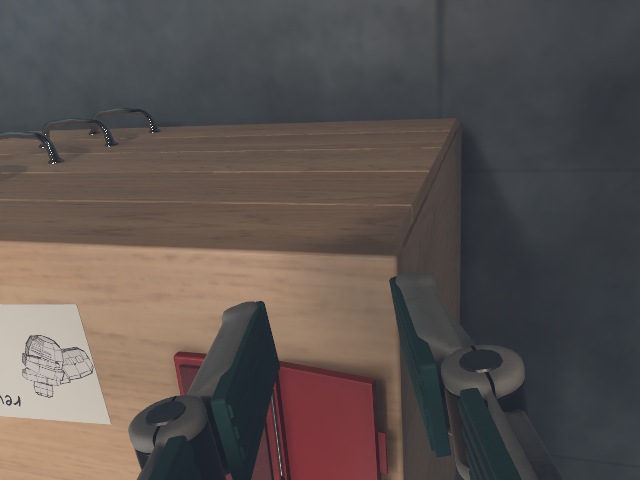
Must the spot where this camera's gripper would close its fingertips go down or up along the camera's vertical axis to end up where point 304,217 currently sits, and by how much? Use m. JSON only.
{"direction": "up", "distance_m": 0.050}

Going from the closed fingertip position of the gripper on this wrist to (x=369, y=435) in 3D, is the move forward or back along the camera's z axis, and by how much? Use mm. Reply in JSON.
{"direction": "forward", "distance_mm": 209}

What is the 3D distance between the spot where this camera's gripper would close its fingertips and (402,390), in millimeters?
228

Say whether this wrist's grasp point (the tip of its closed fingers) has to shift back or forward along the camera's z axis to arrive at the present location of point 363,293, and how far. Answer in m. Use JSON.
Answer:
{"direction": "forward", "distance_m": 0.192}

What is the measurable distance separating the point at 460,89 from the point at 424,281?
91.4 centimetres

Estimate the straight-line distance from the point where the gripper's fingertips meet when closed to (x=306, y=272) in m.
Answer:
0.20

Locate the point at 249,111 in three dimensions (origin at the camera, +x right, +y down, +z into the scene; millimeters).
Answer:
(-138, -251, 1143)

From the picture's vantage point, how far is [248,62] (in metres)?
1.11

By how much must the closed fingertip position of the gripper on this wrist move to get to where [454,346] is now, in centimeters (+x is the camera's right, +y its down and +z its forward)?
(2.7, -0.8, -3.7)

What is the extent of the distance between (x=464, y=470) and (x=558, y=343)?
109.3 centimetres

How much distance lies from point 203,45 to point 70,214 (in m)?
0.68

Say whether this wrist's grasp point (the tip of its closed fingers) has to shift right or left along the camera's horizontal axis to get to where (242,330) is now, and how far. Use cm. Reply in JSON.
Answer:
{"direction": "left", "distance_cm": 2.6}

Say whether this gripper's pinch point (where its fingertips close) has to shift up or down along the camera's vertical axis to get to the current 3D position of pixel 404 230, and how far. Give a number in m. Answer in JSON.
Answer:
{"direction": "up", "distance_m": 0.039}

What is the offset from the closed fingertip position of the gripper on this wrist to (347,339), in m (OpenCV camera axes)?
(0.014, 0.032, 0.206)

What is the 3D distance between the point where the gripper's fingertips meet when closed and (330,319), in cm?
20.6

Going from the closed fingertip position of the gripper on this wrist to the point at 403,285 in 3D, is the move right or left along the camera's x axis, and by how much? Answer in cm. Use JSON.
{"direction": "right", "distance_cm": 2.1}

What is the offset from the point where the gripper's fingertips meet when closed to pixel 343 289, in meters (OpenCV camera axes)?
(0.011, -0.001, 0.195)

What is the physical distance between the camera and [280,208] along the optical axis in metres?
0.51

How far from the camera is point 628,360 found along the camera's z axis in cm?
109.1

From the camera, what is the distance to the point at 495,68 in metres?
0.99
